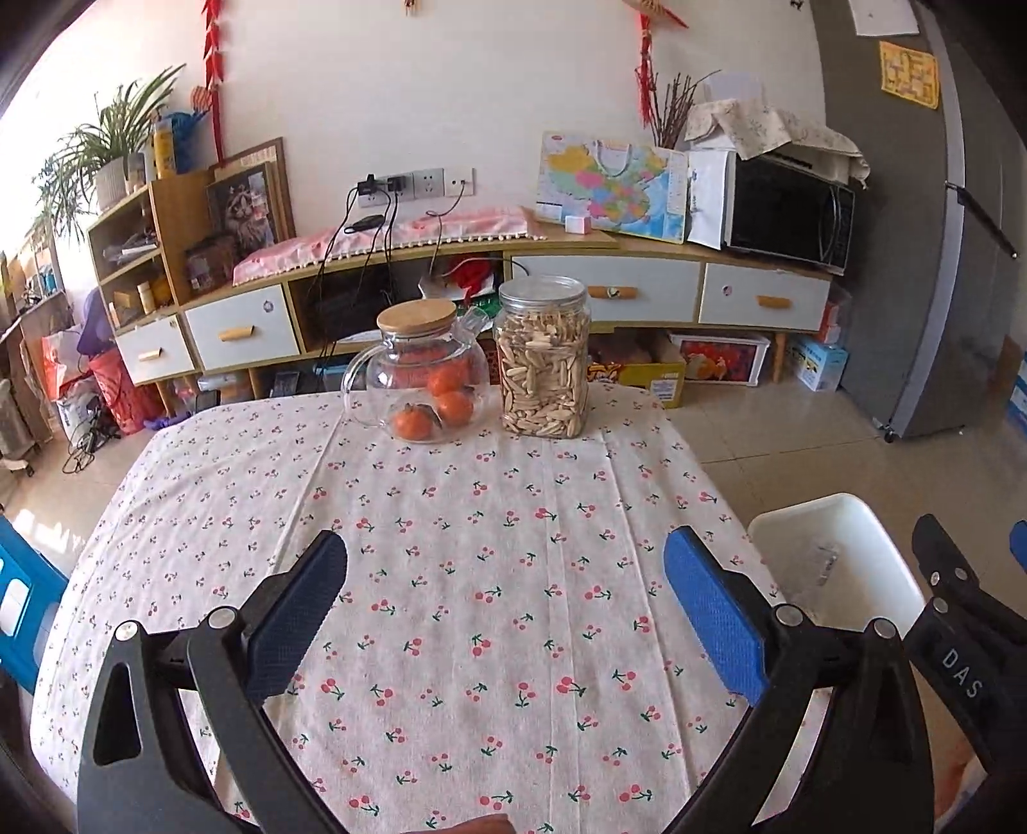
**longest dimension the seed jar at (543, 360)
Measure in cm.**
16.6 cm

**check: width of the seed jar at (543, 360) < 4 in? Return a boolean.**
true

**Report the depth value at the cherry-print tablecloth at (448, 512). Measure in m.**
0.340 m

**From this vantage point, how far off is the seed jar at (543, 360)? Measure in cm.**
37.4 cm

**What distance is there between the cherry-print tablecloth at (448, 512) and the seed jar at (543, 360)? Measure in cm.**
16.7 cm

